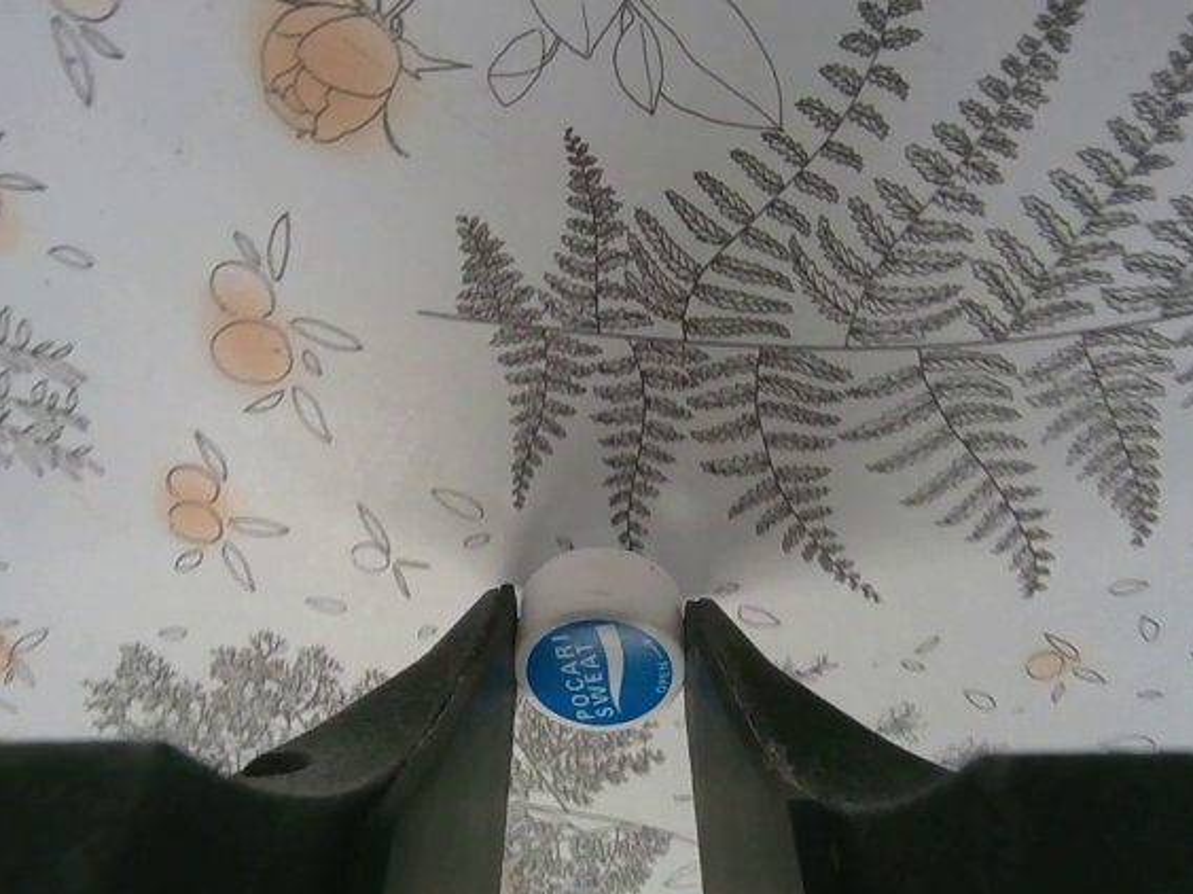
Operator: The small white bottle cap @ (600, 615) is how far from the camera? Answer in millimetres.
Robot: Around 133mm.
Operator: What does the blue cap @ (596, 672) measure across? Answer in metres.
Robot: That'd be about 0.025m.
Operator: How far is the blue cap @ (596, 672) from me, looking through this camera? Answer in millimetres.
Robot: I'd say 138mm.
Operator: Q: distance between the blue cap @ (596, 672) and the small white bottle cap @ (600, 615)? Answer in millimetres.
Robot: It comes to 12mm.
